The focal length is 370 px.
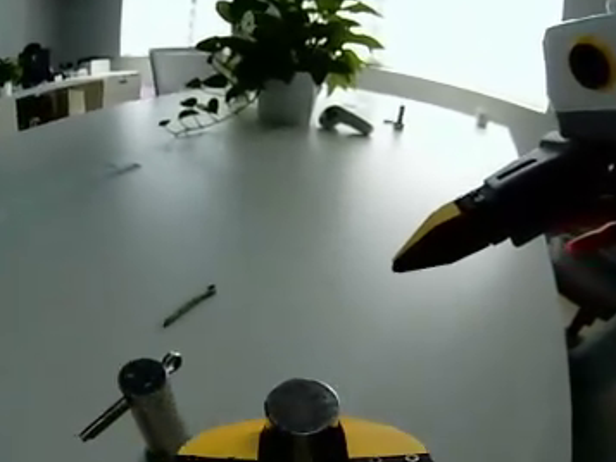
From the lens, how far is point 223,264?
0.978 feet

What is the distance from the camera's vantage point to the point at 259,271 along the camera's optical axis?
0.972 feet

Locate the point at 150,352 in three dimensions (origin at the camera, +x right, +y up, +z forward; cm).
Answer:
(-9.8, -7.5, 20.4)

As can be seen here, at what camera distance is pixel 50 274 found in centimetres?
25.4

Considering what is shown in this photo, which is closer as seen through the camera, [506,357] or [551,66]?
[551,66]

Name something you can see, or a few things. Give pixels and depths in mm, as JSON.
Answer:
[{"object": "upright metal pin", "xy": [304, 447], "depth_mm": 82}]

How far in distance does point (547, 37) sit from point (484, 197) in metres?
0.095

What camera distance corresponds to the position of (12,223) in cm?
32.1

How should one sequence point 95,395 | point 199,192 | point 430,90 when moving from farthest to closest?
point 430,90
point 199,192
point 95,395

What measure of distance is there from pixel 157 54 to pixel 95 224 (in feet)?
4.555

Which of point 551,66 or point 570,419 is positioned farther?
point 570,419

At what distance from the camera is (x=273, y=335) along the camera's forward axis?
0.233m

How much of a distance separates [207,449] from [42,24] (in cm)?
570.9

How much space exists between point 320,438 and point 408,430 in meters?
0.121

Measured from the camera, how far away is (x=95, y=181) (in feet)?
1.438

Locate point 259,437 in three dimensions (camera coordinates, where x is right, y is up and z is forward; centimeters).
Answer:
(-1.3, -5.8, 9.0)

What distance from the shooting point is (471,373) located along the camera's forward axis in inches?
8.51

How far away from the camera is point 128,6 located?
10.357ft
